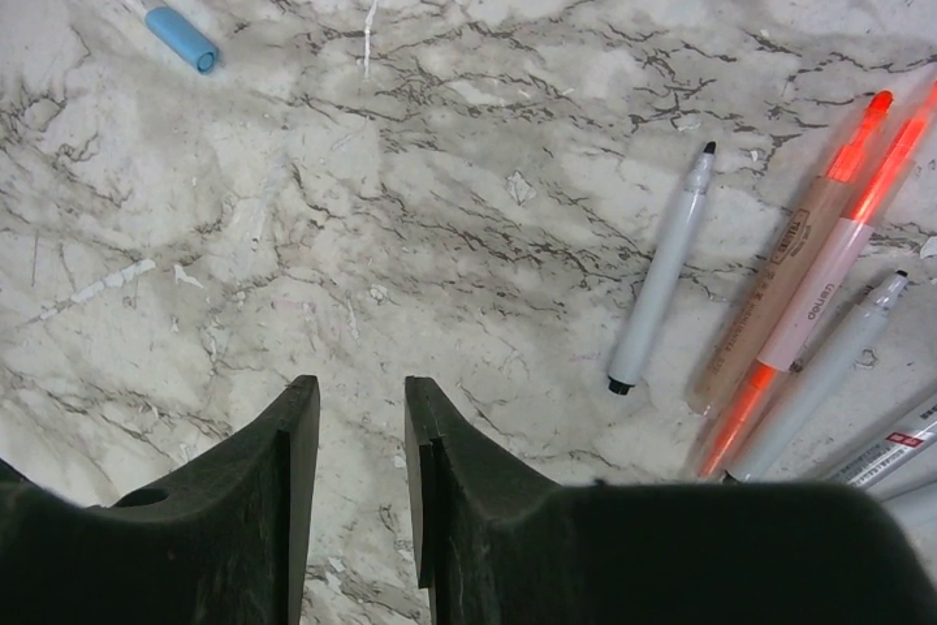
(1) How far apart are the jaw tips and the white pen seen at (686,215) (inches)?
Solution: 4.7in
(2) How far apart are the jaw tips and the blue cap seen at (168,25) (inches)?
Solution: 7.1in
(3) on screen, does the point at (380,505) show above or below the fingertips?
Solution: below
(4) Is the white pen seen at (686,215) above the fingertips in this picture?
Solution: yes
